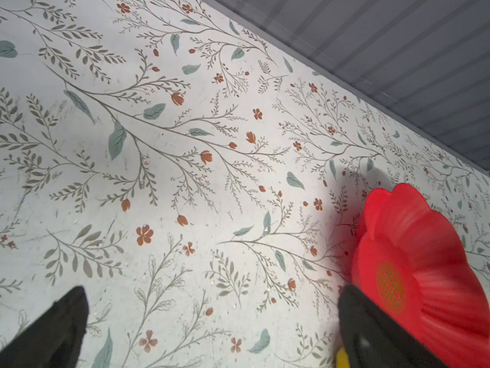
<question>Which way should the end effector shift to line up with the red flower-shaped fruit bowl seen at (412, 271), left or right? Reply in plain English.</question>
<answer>Right!</answer>
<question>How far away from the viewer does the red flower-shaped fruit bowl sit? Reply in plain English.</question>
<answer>Looks like 382 mm.</answer>
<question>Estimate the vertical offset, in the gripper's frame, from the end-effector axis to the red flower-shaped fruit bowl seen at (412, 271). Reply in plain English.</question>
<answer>It's 231 mm down.</answer>
